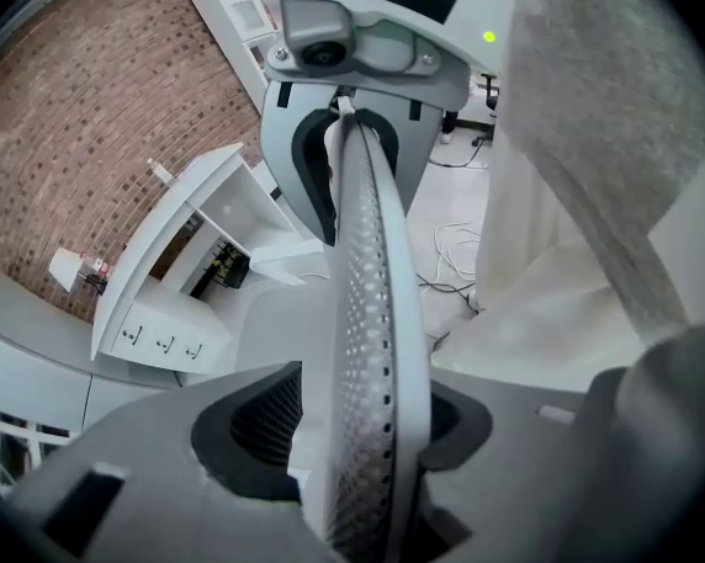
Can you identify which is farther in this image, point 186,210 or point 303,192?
point 186,210

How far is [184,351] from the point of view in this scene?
80.0 centimetres

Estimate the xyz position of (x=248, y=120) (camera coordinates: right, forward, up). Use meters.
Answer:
(-0.835, 1.072, 1.311)

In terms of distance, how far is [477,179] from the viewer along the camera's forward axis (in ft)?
3.626

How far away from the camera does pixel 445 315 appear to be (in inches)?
32.49

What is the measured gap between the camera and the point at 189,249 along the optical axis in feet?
3.173

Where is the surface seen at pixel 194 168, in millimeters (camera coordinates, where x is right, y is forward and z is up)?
(-916, 758, 654)

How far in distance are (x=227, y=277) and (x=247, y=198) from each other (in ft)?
2.040

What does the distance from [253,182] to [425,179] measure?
1171mm

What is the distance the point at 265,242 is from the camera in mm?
1251

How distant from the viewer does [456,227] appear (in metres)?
0.996

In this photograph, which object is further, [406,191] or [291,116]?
[406,191]

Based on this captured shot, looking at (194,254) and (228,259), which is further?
(228,259)

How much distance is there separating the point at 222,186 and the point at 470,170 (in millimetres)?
1801

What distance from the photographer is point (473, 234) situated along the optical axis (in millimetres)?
949

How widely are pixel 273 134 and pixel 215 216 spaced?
1.387 m

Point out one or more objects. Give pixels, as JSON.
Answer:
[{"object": "chair backrest", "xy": [370, 269]}]

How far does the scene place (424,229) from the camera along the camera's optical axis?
1.047m
